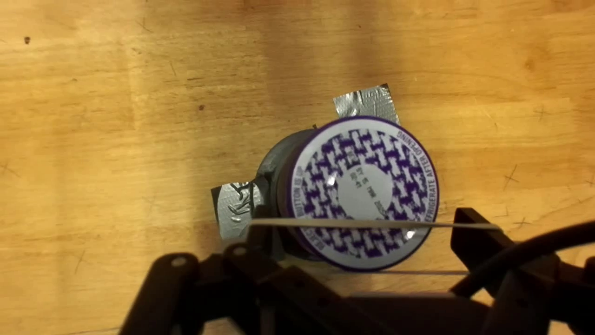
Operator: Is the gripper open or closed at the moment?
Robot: The gripper is open, with its fingers spread apart.
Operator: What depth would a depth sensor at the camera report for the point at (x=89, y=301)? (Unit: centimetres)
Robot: roughly 26 cm
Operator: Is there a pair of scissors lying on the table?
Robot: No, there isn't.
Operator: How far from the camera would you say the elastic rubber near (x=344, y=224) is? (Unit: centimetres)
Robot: roughly 14 cm
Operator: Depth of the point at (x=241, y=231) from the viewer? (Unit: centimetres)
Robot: roughly 27 cm
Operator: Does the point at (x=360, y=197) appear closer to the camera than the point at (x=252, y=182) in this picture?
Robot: yes
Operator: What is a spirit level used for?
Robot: A spirit level is used to check whether a surface is perfectly horizontal or vertical.
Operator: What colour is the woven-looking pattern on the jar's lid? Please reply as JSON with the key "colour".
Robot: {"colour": "purple"}
